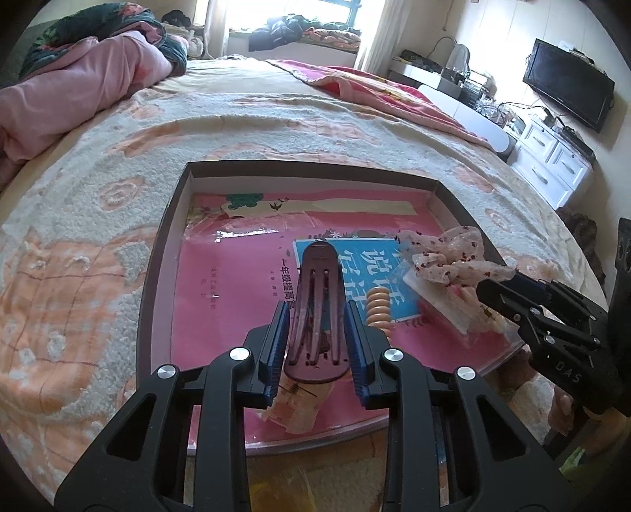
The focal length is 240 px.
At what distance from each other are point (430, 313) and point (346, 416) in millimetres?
108

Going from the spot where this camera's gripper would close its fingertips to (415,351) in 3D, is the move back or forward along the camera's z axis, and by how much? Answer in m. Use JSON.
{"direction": "forward", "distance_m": 0.026}

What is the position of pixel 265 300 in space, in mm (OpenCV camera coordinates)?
(-34, 34, 161)

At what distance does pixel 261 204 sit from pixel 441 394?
21.2 centimetres

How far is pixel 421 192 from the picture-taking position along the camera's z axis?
28.7 centimetres

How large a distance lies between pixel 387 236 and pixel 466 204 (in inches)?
8.82

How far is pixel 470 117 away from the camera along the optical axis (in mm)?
1388

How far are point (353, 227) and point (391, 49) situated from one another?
2.903 m

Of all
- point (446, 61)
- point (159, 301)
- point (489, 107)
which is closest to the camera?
point (159, 301)

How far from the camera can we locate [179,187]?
0.174 metres

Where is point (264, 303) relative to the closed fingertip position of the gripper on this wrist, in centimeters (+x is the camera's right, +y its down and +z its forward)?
(-3.4, 0.0, 2.9)

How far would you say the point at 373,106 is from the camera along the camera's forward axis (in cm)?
57.8

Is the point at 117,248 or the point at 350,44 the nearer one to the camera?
the point at 117,248

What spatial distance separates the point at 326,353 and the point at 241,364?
46 millimetres

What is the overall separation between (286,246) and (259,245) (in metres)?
0.022

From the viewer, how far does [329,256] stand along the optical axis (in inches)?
6.41

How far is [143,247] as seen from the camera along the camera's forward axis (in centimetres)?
17.3

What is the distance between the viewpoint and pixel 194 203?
0.686ft

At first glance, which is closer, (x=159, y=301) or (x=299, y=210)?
(x=159, y=301)

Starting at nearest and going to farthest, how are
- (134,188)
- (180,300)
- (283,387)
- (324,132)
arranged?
1. (283,387)
2. (180,300)
3. (134,188)
4. (324,132)

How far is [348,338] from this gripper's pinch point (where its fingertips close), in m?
0.036

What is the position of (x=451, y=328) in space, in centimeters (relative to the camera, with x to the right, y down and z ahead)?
(10.7, 6.1, 16.3)

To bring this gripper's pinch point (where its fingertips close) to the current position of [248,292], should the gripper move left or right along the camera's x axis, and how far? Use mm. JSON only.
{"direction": "left", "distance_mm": 45}

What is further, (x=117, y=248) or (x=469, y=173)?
(x=469, y=173)

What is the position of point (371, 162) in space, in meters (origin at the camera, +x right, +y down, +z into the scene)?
(0.087, -0.136, 0.350)

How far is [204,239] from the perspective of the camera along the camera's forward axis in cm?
18.4

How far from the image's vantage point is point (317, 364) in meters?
0.100
